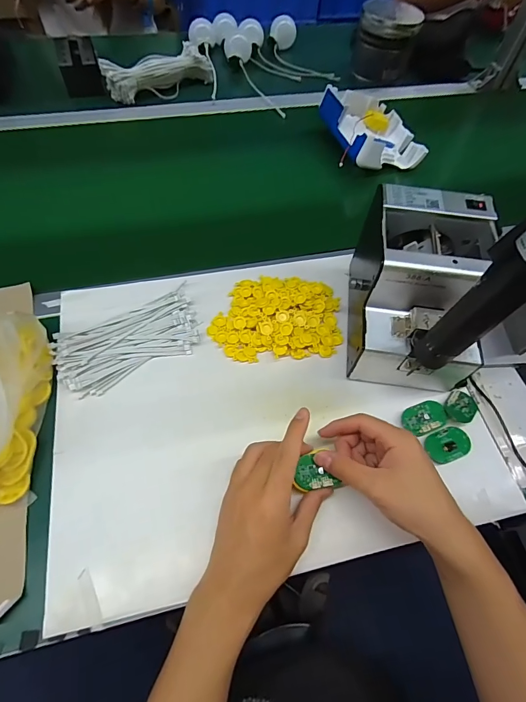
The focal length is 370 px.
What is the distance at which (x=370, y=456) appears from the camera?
39.3 centimetres

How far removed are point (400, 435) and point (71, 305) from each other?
43.0 cm

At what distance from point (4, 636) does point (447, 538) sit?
0.385m

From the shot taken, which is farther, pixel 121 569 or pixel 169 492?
pixel 169 492

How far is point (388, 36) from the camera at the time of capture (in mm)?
755

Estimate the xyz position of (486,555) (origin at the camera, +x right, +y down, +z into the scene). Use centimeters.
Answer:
(19.0, 17.4, 31.5)

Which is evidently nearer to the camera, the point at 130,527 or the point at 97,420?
the point at 130,527

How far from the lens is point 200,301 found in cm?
50.0

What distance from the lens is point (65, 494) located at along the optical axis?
0.379 m

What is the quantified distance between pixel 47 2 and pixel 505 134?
1287 mm

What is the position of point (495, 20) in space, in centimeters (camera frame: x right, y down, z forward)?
(58.1, -82.3, 92.4)

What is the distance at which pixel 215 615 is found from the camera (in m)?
0.304

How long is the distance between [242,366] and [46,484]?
0.793 ft

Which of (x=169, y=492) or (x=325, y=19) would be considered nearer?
(x=169, y=492)

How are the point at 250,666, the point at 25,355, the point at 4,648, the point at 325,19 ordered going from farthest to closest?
1. the point at 325,19
2. the point at 250,666
3. the point at 25,355
4. the point at 4,648

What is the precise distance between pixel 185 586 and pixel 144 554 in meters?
0.051

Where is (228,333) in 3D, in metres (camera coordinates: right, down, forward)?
(-0.044, -0.023, 0.472)

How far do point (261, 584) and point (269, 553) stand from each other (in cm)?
2.7

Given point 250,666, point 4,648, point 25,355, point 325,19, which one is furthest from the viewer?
point 325,19

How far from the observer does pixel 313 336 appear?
46.9 cm

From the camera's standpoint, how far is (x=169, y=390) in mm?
448

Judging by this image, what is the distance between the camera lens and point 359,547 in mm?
389

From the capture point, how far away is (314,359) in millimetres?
467
